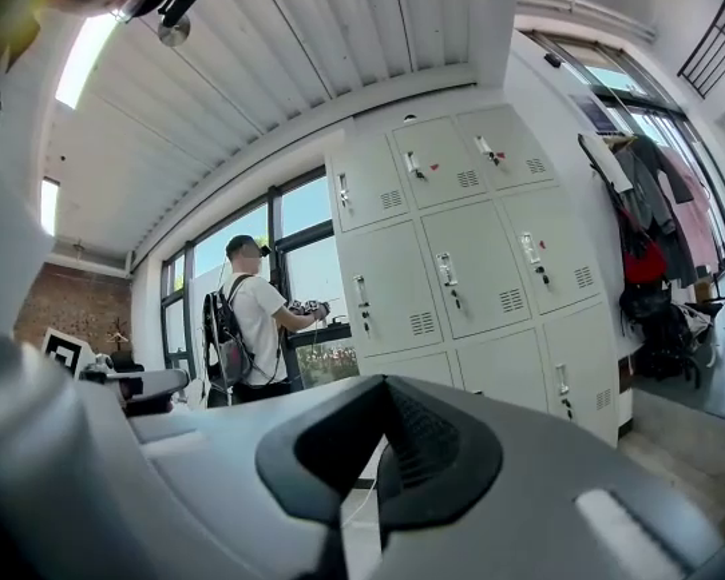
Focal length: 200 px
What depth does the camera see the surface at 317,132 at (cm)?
Approx. 142.5 cm.

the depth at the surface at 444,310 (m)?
Approx. 0.581 m.

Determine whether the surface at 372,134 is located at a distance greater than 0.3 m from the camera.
Yes.

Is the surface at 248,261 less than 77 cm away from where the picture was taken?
No.

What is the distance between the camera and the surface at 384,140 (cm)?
Approx. 71.2 cm.

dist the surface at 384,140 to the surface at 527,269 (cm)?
Approx. 73.6 cm.

